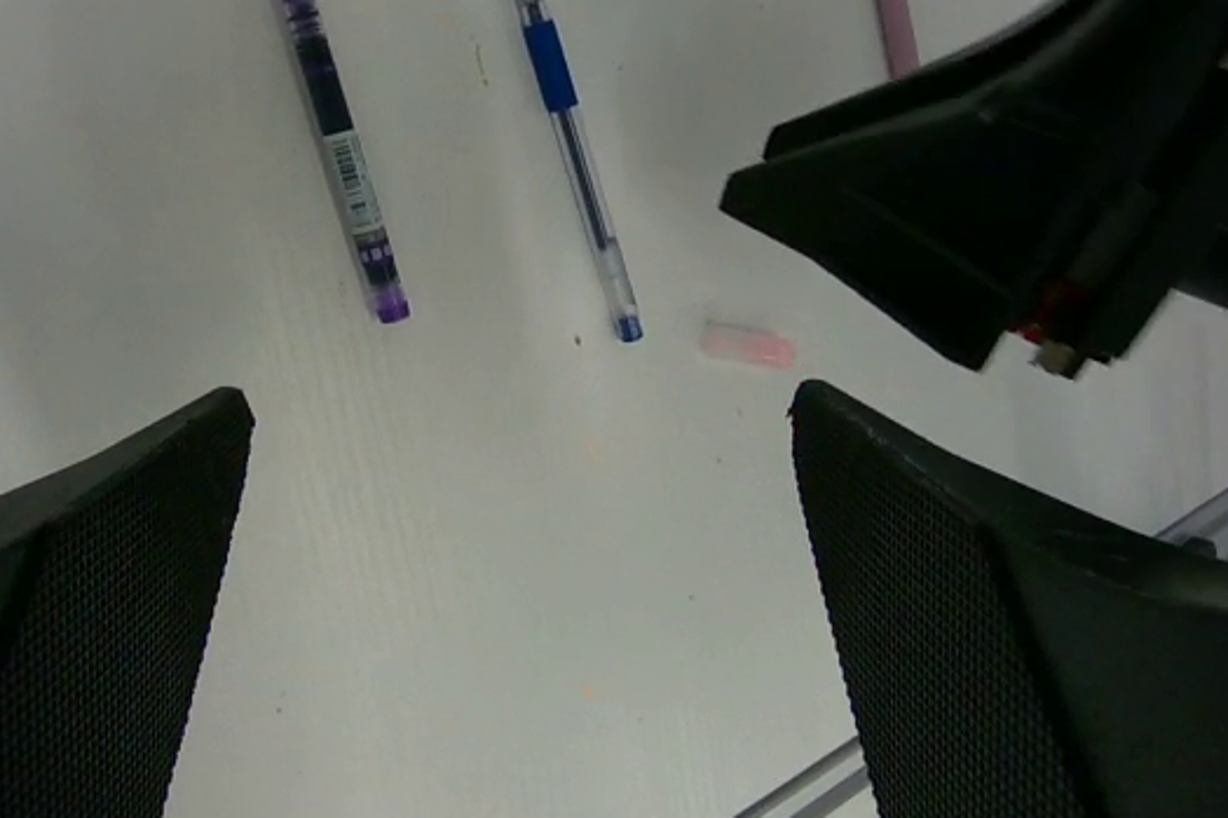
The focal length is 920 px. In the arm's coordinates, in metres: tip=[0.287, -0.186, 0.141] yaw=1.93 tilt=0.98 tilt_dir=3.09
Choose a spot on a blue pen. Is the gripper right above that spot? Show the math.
Blue pen: pixel (544, 50)
Going straight down, the gripper lands at: (281, 350)
Offset right in the image ≈ 0.086 m
Offset up in the image ≈ 0.095 m
Image right, in the arm's axes = (cos(yaw), sin(yaw)) = (cos(1.93), sin(1.93)) = (-0.352, 0.936)
Image up, in the arm's axes = (-sin(yaw), cos(yaw)) = (-0.936, -0.352)
Move = offset right × image right + offset up × image up = 0.086 × (-0.352, 0.936) + 0.095 × (-0.936, -0.352) = (-0.119, 0.047) m
New position = tip + move = (0.287, -0.186) + (-0.119, 0.047) = (0.168, -0.139) m
Length of the move = √((-0.119)² + 0.047²) = 0.128 m
Lined up (within 0.02 m)? 0.128 ≥ 0.02, so no
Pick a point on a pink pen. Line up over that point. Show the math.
Pink pen: pixel (898, 41)
Going straight down, the gripper lands at: (281, 350)
Offset right in the image ≈ 0.266 m
Offset up in the image ≈ 0.121 m
Image right, in the arm's axes = (cos(yaw), sin(yaw)) = (cos(1.93), sin(1.93)) = (-0.352, 0.936)
Image up, in the arm's axes = (-sin(yaw), cos(yaw)) = (-0.936, -0.352)
Move = offset right × image right + offset up × image up = 0.266 × (-0.352, 0.936) + 0.121 × (-0.936, -0.352) = (-0.207, 0.206) m
New position = tip + move = (0.287, -0.186) + (-0.207, 0.206) = (0.080, 0.020) m
Length of the move = √((-0.207)² + 0.206²) = 0.292 m
Lined up before the move (within 0.02 m)? 0.292 ≥ 0.02, so no
